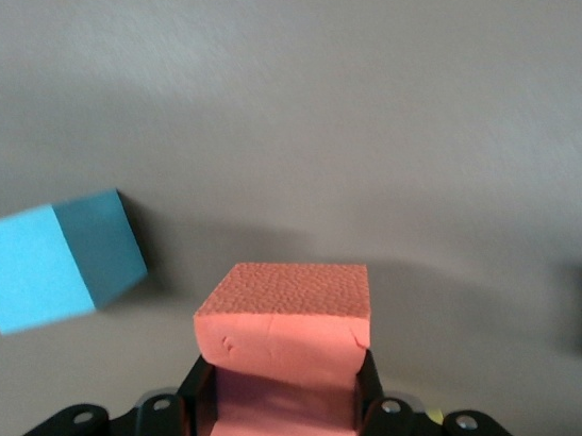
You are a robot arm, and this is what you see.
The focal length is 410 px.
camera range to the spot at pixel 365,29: 9 in
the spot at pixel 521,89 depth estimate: 9 in
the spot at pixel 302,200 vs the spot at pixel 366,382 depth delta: 5 in
